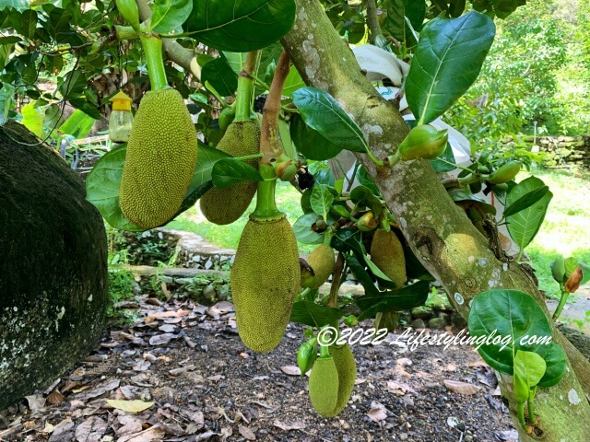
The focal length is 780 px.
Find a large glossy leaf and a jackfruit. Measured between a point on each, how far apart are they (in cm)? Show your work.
Large glossy leaf: pixel (447, 63), depth: about 112.2 cm
Jackfruit: pixel (158, 160), depth: about 107.0 cm
Gap in the image plane: about 43.2 cm
Depth gap = 112.2 - 107.0 = 5.2 cm
Distance = sqrt(gap in the image plane^2 + depth gap^2) = sqrt(43.2^2 + 5.2^2) = 43.5 cm
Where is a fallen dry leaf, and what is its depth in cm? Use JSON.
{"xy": [130, 405], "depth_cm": 253.2}
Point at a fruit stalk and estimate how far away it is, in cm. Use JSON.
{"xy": [273, 112], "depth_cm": 121.2}
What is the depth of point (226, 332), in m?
3.343
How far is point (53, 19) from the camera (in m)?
1.736
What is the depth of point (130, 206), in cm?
109.8
